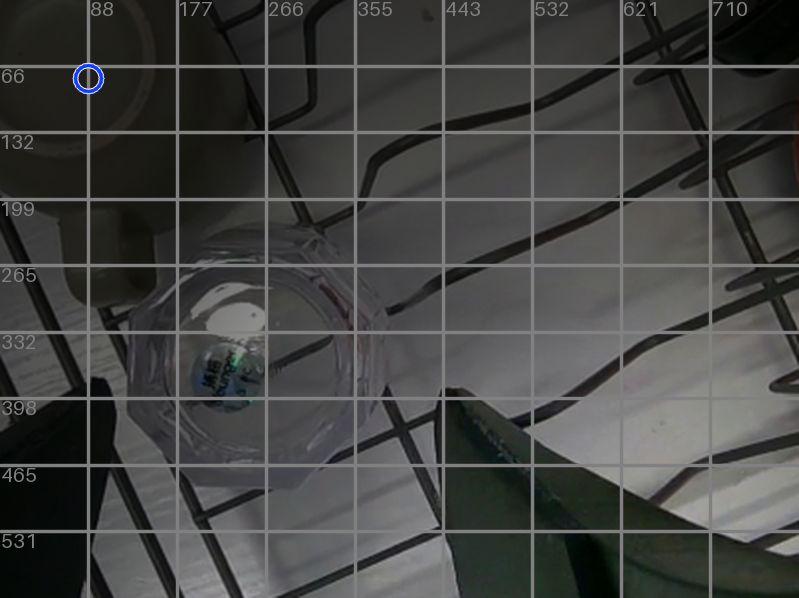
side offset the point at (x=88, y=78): 3.9 cm left
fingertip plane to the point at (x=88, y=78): 5.6 cm
